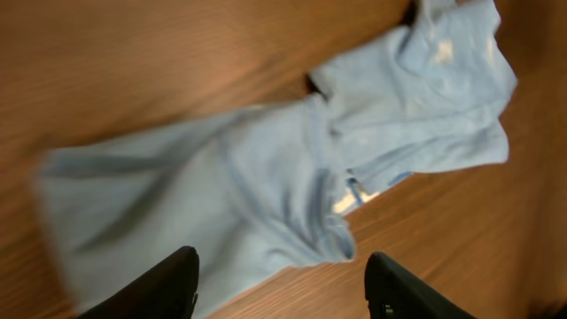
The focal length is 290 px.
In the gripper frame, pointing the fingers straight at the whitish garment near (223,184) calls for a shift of 5.1 cm left and 5.5 cm down.
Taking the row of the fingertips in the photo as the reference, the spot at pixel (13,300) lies below it.
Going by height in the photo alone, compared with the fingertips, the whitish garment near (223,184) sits higher.
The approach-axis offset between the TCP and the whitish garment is 14.1 cm.
